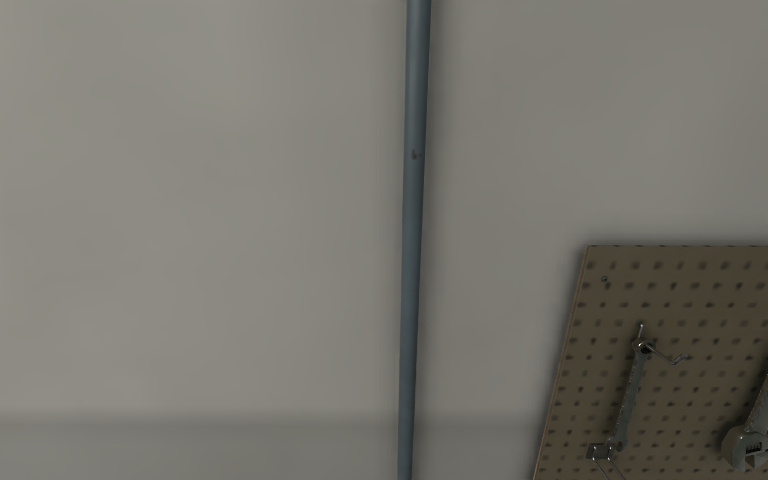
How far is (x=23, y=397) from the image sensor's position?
433 millimetres

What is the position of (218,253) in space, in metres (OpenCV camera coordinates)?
(-0.200, 0.016, 0.361)

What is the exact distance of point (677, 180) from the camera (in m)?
0.331

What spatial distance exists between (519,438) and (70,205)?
67.1 centimetres

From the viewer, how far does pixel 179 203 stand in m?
0.342

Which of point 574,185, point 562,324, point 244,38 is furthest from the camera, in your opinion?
point 562,324

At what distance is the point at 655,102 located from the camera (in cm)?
30.7

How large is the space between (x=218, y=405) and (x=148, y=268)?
0.223 metres

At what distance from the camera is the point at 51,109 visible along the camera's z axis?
12.24 inches

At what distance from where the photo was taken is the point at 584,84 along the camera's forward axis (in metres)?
0.302

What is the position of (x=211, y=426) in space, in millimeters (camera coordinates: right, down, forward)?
(-260, 281, 449)

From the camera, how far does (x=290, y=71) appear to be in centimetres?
29.9

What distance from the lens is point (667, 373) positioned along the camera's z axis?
0.388 m

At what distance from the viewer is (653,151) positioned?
0.322m

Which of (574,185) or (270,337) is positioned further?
(270,337)

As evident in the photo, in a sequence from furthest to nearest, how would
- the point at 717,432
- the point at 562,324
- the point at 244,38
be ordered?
1. the point at 717,432
2. the point at 562,324
3. the point at 244,38

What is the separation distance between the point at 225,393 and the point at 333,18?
490mm

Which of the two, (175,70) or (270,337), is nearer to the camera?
(175,70)

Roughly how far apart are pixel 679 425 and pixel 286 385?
55.3cm

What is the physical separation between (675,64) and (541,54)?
13.4cm

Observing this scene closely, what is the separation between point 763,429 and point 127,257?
2.752 ft

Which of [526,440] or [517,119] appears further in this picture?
[526,440]

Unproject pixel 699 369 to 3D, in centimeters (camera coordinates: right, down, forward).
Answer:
(40.8, 16.7, 38.5)
